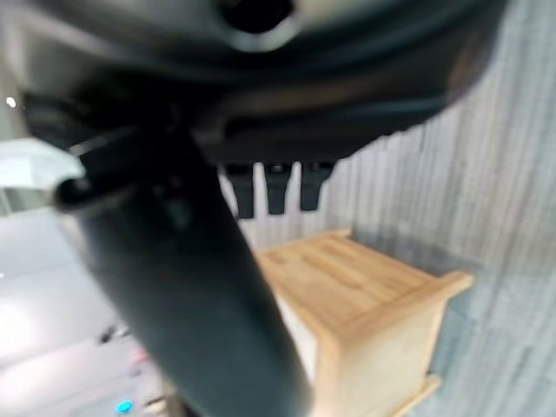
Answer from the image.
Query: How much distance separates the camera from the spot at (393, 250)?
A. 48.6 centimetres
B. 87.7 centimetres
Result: B. 87.7 centimetres
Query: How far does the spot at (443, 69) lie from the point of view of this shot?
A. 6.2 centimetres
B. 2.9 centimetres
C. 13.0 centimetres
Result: A. 6.2 centimetres
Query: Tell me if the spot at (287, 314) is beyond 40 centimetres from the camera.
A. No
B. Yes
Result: B. Yes
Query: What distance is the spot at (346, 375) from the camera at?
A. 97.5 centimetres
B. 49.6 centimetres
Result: B. 49.6 centimetres
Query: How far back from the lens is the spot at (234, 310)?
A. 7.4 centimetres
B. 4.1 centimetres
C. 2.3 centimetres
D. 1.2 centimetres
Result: A. 7.4 centimetres
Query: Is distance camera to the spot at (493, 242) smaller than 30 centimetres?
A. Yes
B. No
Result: B. No
